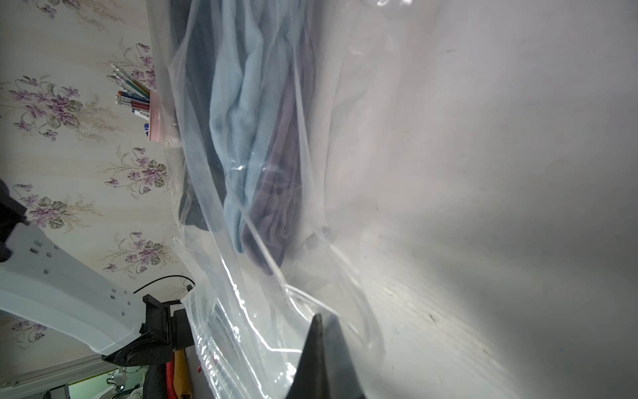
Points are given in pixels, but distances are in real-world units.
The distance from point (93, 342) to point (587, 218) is 48.0 centimeters.
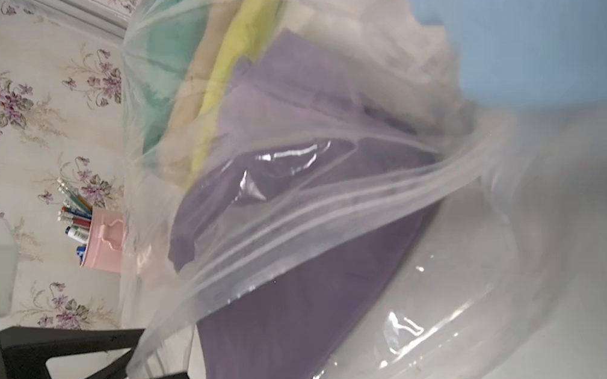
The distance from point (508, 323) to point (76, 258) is 75.4 centimeters.
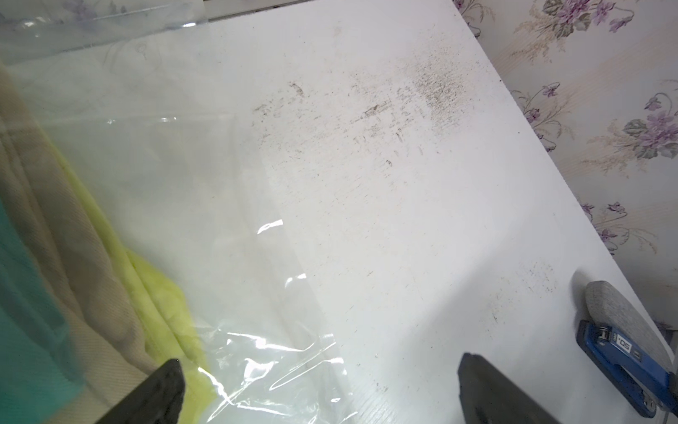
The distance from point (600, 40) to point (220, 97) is 53.5 centimeters.
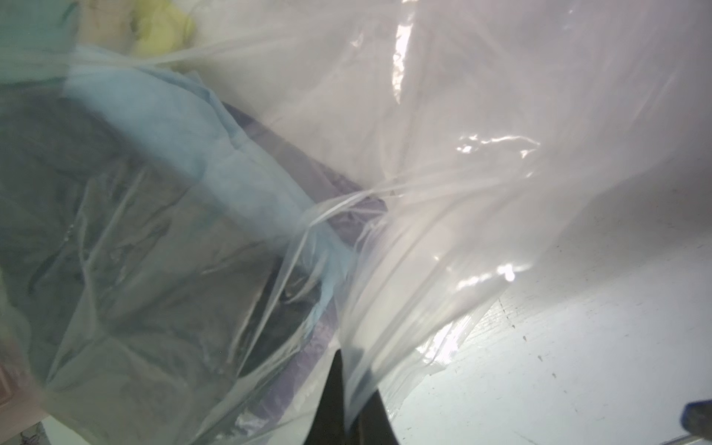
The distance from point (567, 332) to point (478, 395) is 8.7 centimeters.
